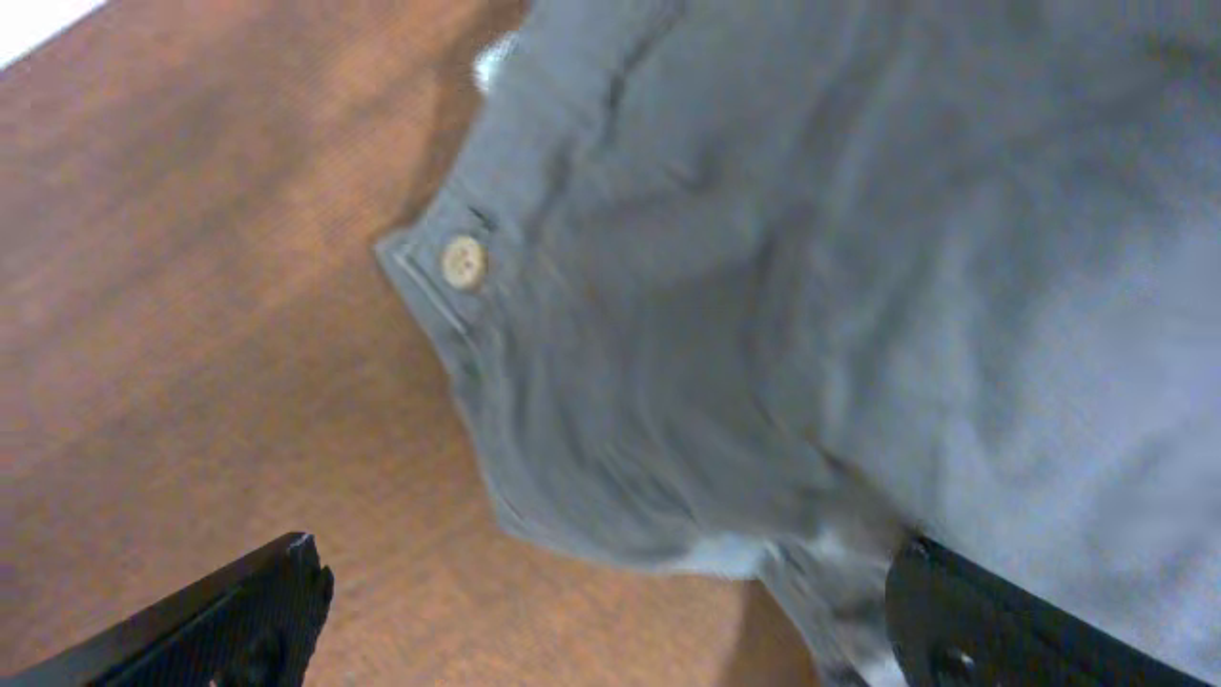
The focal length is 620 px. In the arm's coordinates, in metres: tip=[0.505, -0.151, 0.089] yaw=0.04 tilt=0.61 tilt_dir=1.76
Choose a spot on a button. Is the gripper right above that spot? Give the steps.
Button: pixel (460, 260)
Spot straight below the gripper: (638, 508)
Error right in the picture ≈ -0.054 m
Error up in the picture ≈ 0.076 m
Picture right, in the arm's axes = (cos(yaw), sin(yaw)) = (cos(0.04), sin(0.04)) = (0.999, 0.040)
Picture up, in the arm's axes = (-sin(yaw), cos(yaw)) = (-0.040, 0.999)
Move = error right × picture right + error up × picture up = -0.054 × (0.999, 0.040) + 0.076 × (-0.040, 0.999) = (-0.057, 0.074) m
Goal = tip + move = (0.505, -0.151) + (-0.057, 0.074) = (0.448, -0.077) m
Length of the move = √((-0.057)² + 0.074²) = 0.093 m
Lined up (within 0.02 m)? 0.093 ≥ 0.02, so no
